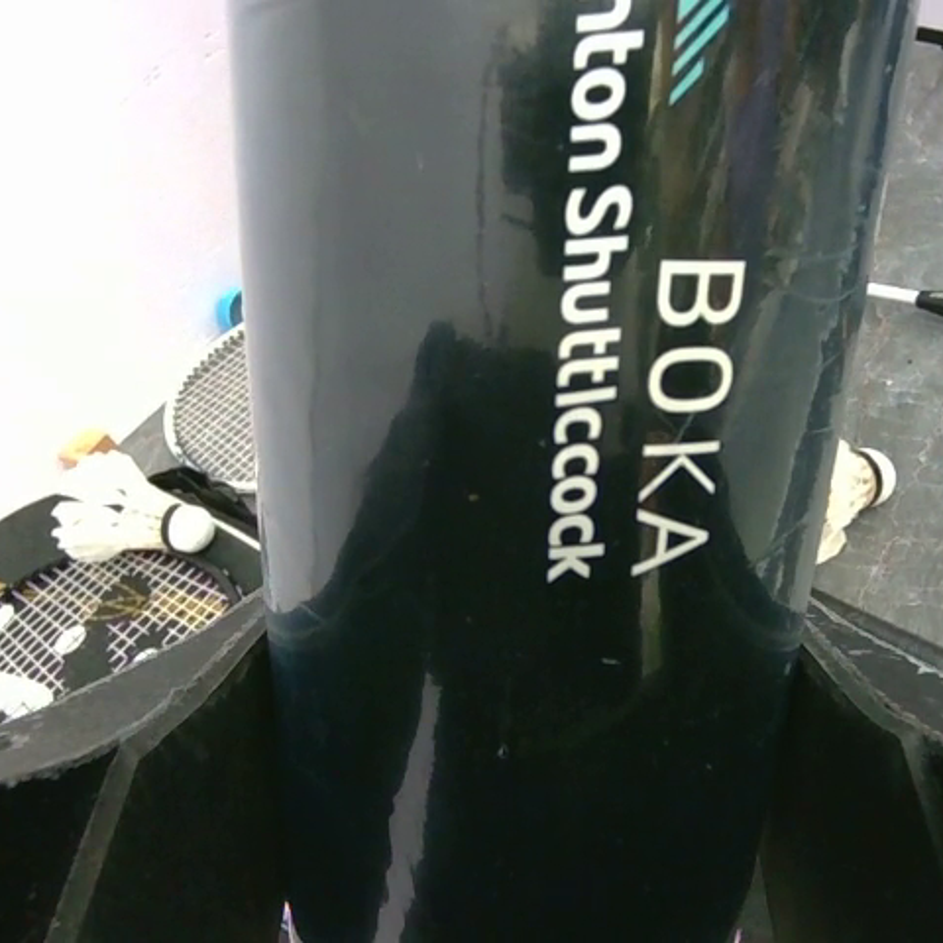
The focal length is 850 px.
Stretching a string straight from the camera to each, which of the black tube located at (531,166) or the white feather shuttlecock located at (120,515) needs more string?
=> the white feather shuttlecock
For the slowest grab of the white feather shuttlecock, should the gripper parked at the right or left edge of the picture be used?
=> right
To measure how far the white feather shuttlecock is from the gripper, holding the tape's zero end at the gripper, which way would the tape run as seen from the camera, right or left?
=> left
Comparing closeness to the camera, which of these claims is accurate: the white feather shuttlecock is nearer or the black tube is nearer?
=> the black tube is nearer
